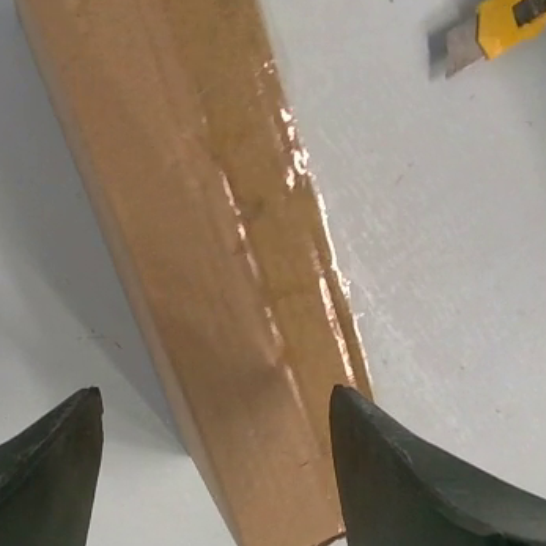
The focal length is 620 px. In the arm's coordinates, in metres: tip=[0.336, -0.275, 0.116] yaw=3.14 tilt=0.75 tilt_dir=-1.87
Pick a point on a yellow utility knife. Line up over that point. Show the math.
Yellow utility knife: at (526, 7)
Going straight down, the gripper lands at: (202, 386)
Offset right in the image ≈ 0.160 m
Offset up in the image ≈ 0.130 m
Image right, in the arm's axes = (cos(yaw), sin(yaw)) = (cos(3.14), sin(3.14)) = (-1.000, 0.002)
Image up, in the arm's axes = (-sin(yaw), cos(yaw)) = (-0.002, -1.000)
Move = offset right * image right + offset up * image up = 0.160 * (-1.000, 0.002) + 0.130 * (-0.002, -1.000) = (-0.160, -0.130) m
Target = tip + move = (0.336, -0.275) + (-0.160, -0.130) = (0.176, -0.405) m
Distance to move = sqrt((-0.160)^2 + (-0.130)^2) = 0.206 m
Already lined up (within 0.02 m)? 0.206 >= 0.02, so no
